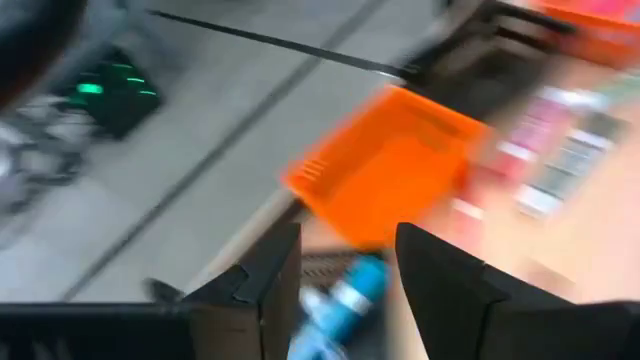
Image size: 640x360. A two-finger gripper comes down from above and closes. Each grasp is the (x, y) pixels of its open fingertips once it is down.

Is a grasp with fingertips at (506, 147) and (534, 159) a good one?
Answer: Yes

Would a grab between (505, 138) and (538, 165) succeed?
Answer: Yes

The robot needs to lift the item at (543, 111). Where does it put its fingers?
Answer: [[502, 125], [545, 173]]

